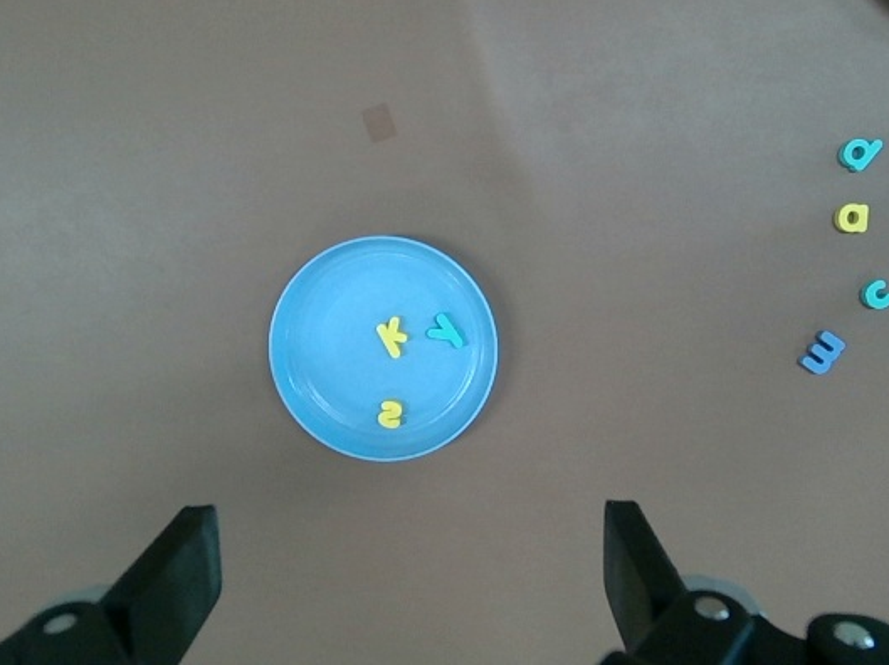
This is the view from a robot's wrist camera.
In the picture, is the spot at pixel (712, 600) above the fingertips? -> No.
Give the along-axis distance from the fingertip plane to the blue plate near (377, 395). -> That'd be 41.4 centimeters.
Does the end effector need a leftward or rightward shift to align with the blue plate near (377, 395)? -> Left, as far as I can tell.
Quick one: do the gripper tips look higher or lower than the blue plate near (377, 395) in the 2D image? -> In the 2D image, the gripper tips appear lower than the blue plate near (377, 395).
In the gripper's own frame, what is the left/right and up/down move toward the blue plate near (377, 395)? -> Go 6.1 centimeters left and 8.8 centimeters down.
